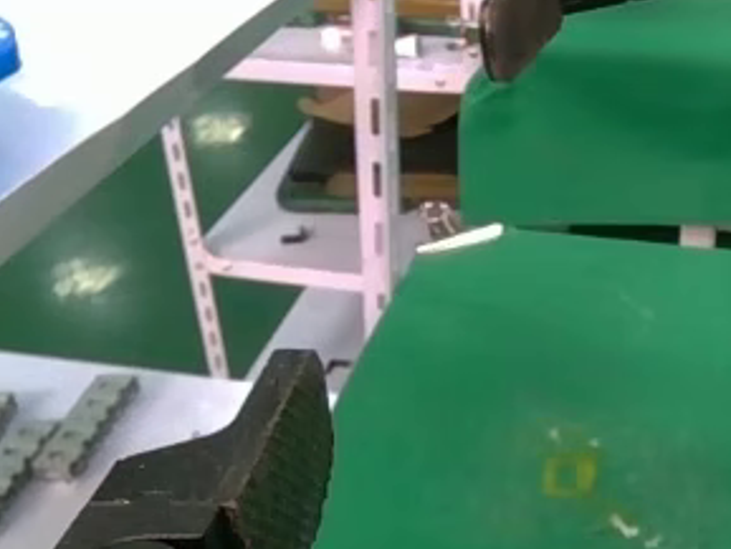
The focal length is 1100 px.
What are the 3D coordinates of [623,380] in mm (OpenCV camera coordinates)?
(176, 72, 733)

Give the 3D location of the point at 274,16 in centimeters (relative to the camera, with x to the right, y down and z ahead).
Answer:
(-4.2, -13.1, 58.6)

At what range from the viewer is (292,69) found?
1.589m

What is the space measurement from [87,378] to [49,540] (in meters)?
0.190

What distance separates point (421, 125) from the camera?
188.5 centimetres

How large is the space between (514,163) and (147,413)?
2.194 ft

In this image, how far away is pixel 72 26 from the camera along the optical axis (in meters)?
0.534

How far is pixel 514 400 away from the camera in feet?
2.379

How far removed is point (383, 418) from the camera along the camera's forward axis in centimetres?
72.1

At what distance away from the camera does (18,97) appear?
47.8cm

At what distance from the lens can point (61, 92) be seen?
47.8cm

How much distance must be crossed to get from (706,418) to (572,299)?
6.48 inches

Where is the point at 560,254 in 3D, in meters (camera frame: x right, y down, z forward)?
(0.159, -0.017, 0.882)

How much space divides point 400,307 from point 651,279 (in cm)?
19.5

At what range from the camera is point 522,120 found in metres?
1.401

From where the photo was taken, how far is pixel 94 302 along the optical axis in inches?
97.24

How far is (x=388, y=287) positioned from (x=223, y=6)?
1.141 feet

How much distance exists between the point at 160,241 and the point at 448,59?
1264 millimetres
